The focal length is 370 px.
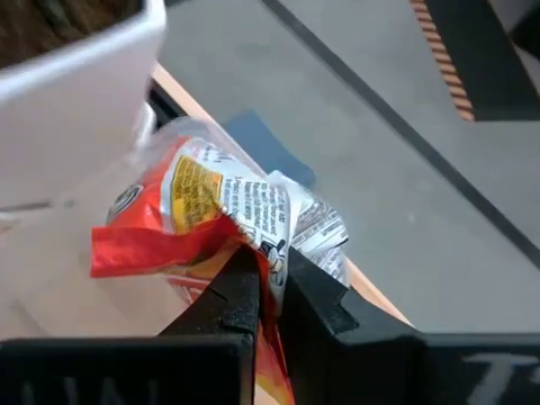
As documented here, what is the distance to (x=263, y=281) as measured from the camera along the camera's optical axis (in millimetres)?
89

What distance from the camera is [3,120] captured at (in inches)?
4.50

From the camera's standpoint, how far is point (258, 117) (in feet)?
4.011

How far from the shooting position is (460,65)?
5.531 ft

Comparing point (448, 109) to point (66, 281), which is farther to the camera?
point (448, 109)

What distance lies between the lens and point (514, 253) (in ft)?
4.363

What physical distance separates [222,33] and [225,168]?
1394 millimetres

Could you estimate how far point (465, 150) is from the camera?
147.5 cm

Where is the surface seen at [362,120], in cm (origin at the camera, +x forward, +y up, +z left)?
(136.6, 29.8, -33.6)

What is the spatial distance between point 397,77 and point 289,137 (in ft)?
2.014

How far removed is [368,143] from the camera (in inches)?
52.47

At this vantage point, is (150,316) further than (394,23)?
No

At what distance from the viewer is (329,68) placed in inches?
56.31

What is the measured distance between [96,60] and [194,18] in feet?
4.565

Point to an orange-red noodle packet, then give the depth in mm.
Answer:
(201, 214), 97 mm

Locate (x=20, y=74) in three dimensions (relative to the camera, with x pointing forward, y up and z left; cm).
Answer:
(10.3, 3.8, 7.5)

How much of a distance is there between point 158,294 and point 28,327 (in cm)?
7.0

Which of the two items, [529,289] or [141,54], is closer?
[141,54]
